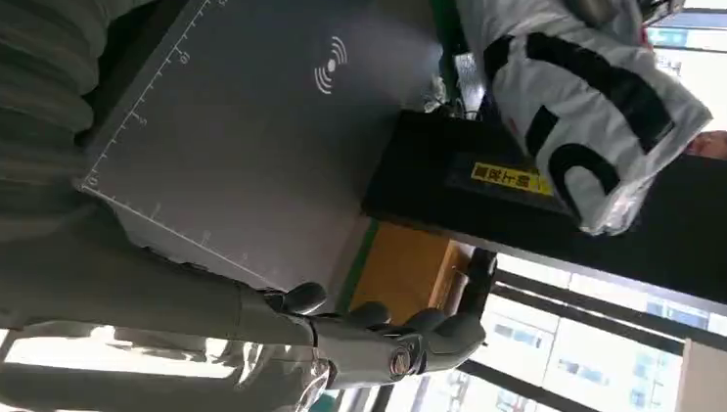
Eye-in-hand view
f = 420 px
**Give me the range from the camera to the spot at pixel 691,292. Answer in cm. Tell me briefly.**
Around 37.3 centimeters.

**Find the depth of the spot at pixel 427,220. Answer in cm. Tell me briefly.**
Somewhere near 49.4 centimeters.

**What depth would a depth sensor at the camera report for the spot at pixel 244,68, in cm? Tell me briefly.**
Somewhere near 31.6 centimeters.

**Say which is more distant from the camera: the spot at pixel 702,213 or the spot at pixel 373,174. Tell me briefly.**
Probably the spot at pixel 373,174.

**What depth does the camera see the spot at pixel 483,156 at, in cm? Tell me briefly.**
Roughly 49.4 centimeters from the viewpoint.

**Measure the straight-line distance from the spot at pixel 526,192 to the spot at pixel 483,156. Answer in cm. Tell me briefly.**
Just about 6.7 centimeters.

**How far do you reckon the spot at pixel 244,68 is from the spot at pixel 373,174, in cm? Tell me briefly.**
Around 25.6 centimeters.

